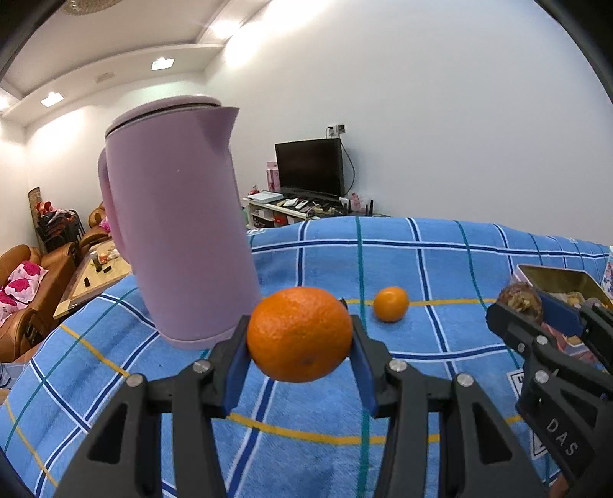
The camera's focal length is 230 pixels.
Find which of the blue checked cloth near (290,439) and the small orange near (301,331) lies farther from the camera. Of the blue checked cloth near (290,439) and the small orange near (301,331), the one farther from the camera is the blue checked cloth.
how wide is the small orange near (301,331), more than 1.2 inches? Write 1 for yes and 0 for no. 1
